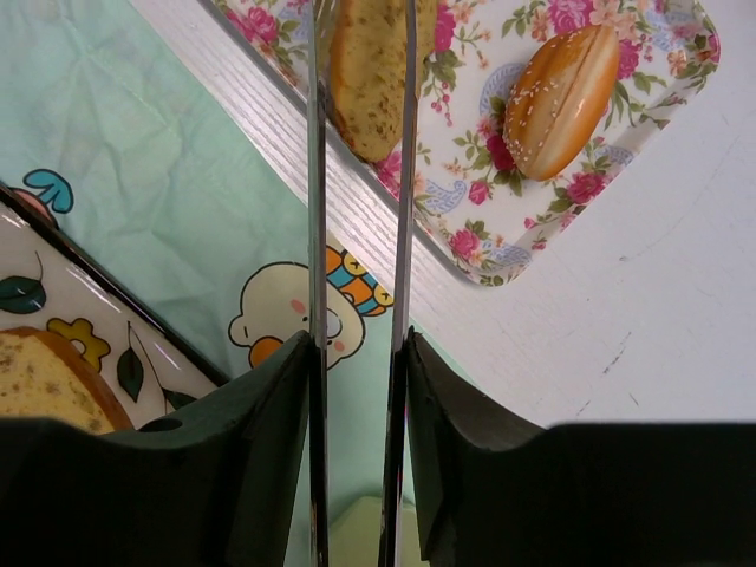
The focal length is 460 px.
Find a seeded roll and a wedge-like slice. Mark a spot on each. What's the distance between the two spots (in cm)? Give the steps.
Seeded roll: pixel (561, 90), depth: about 22.3 cm
Wedge-like slice: pixel (370, 60), depth: about 21.4 cm
Offset in the image plane: about 9.3 cm
Depth offset = 22.3 - 21.4 = 0.9 cm
Distance = sqrt(offset in the image plane^2 + depth offset^2) = sqrt(9.3^2 + 0.9^2) = 9.3 cm
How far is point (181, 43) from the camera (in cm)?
23.4
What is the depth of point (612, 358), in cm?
30.4
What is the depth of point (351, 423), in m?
0.274
